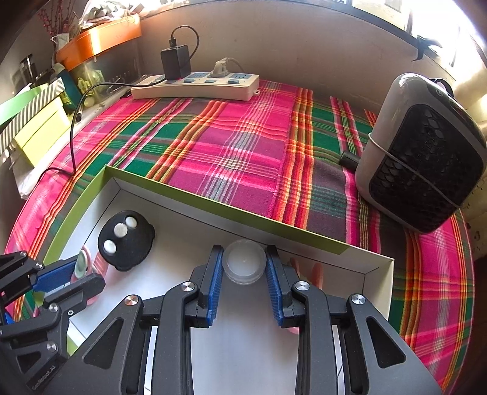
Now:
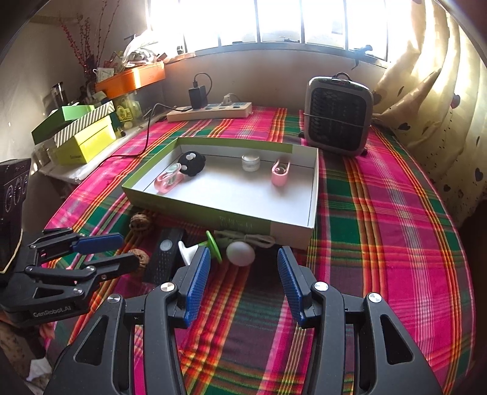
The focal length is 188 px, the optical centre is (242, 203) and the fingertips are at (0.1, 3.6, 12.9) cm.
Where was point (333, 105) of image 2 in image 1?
[434, 147]
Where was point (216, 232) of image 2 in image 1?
out of view
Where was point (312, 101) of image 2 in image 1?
[401, 127]
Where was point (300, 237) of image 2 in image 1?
out of view
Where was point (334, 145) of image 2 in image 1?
[402, 217]
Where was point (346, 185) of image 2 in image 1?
[400, 308]
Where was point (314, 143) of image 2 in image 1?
[371, 201]
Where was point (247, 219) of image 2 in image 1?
out of view
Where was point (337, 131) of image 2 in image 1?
[416, 194]
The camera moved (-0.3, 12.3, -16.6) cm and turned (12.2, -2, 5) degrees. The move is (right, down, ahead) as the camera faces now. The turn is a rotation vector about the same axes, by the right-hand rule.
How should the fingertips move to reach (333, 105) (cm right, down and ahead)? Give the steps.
Same point in image 1: (434, 147)
Lens distortion: too large to triangulate
Depth ≈ 24.1 cm
Right of the camera ≈ 14.5 cm
Down from the camera ≈ -15.6 cm
From the fingertips = (right, down, depth) − fingertips = (14.5, -15.6, 24.1) − (0.1, 3.6, 12.9) = (14.4, -19.2, 11.2) cm
If I closed now, would that point be between the fingertips? no
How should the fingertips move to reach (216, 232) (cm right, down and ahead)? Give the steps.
Same point in image 1: out of view, so can't triangulate
Depth ≈ 18.1 cm
Right of the camera = (x − centre x) × depth / focal length = (216 − 242) × 18.1 / 188 = -2.5 cm
Down from the camera = (y − centre y) × depth / focal length = (232 − 203) × 18.1 / 188 = 2.8 cm
From the fingertips = (right, down, depth) − fingertips = (-2.5, 2.8, 18.1) − (0.1, 3.6, 12.9) = (-2.6, -0.8, 5.2) cm
If I closed now, would that point be between the fingertips? no
